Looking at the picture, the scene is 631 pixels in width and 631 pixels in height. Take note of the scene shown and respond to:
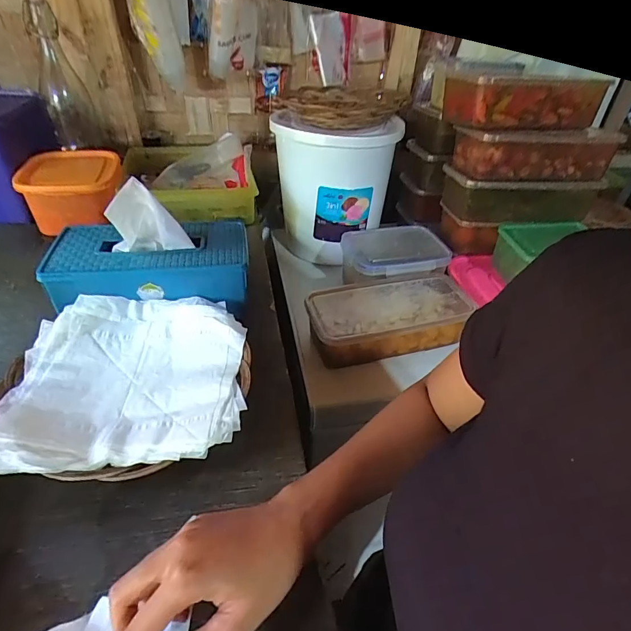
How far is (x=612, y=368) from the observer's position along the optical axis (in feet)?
1.426

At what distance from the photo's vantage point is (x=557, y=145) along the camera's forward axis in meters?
0.629

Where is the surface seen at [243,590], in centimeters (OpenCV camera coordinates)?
(-4.5, 17.4, 25.4)

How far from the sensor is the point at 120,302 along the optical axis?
503 mm

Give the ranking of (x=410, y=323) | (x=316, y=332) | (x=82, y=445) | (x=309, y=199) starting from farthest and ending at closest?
(x=309, y=199)
(x=410, y=323)
(x=316, y=332)
(x=82, y=445)

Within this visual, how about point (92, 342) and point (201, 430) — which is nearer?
point (201, 430)

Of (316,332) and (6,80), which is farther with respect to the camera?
(6,80)

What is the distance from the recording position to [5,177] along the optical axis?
2.148 ft

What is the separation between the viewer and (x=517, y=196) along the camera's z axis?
66.6 cm

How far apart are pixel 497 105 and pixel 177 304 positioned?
530 mm

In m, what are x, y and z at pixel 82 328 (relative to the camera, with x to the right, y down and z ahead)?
(-0.261, 0.015, 0.467)

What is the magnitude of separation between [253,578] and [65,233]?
1.630 ft

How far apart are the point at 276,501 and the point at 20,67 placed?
0.947m

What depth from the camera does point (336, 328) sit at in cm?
61.2

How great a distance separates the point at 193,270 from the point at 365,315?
27.3 centimetres

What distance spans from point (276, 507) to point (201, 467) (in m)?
0.110

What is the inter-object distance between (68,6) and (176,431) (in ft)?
2.558

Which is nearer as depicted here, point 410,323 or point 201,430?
point 201,430

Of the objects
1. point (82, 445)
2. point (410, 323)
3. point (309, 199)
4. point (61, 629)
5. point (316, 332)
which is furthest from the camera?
point (309, 199)

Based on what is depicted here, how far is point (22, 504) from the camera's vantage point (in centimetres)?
34.7

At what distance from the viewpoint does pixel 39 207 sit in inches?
26.45

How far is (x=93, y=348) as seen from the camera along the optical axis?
0.455m

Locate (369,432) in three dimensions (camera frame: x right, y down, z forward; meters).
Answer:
(0.050, 0.109, 0.375)
